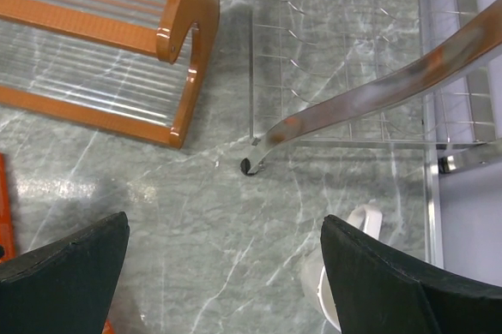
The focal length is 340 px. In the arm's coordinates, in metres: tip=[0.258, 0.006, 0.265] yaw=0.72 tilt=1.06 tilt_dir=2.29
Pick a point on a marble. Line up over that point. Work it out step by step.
Marble: at (211, 311)
Where the gripper would land: (231, 234)
Error right in the picture ≈ -0.023 m
Error up in the picture ≈ -0.088 m
Picture right, in the arm's axes = (cos(yaw), sin(yaw)) = (cos(0.72), sin(0.72)) = (0.752, 0.659)
Picture up, in the arm's axes = (-sin(yaw), cos(yaw)) = (-0.659, 0.752)
Move = error right × picture right + error up × picture up = -0.023 × (0.752, 0.659) + (-0.088) × (-0.659, 0.752) = (0.041, -0.081) m
Target = tip + move = (0.258, 0.006) + (0.041, -0.081) = (0.299, -0.075) m
Length of the move = √(0.041² + (-0.081)²) = 0.091 m
Lined up already (within 0.02 m)? 0.091 ≥ 0.02, so no
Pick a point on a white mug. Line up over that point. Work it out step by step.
White mug: at (365, 217)
Where the gripper would land: (231, 234)
Error right in the picture ≈ 0.127 m
Error up in the picture ≈ 0.015 m
Picture right, in the arm's axes = (cos(yaw), sin(yaw)) = (cos(0.72), sin(0.72)) = (0.752, 0.659)
Picture up, in the arm's axes = (-sin(yaw), cos(yaw)) = (-0.659, 0.752)
Move = error right × picture right + error up × picture up = 0.127 × (0.752, 0.659) + 0.015 × (-0.659, 0.752) = (0.086, 0.095) m
Target = tip + move = (0.258, 0.006) + (0.086, 0.095) = (0.344, 0.101) m
Length of the move = √(0.086² + 0.095²) = 0.128 m
Lined up already (within 0.02 m)? 0.128 ≥ 0.02, so no
